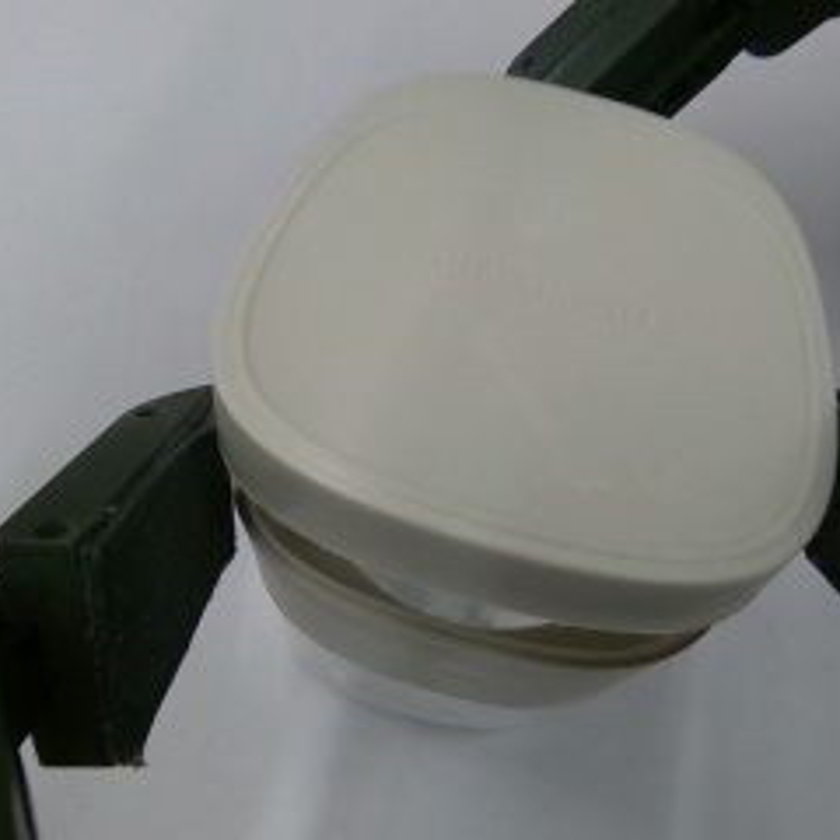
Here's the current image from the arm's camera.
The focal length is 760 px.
Find the true width of the lid located at <523, 358>. Give it in centimeters. Roughly is fine. Number only. -> 7
Estimate depth: the lid located at <523, 358>. Give it in centimeters. Roughly is fine. Number only. -> 8
